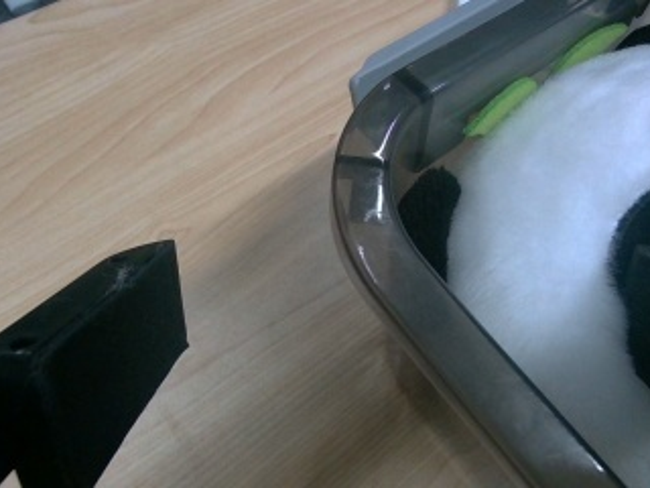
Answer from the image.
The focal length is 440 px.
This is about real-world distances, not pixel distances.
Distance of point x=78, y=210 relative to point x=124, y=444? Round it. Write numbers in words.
twelve centimetres

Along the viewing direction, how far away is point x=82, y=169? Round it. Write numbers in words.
twenty-four centimetres

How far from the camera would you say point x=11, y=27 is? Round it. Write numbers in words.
twenty-eight centimetres

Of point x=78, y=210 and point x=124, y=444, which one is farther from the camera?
point x=78, y=210

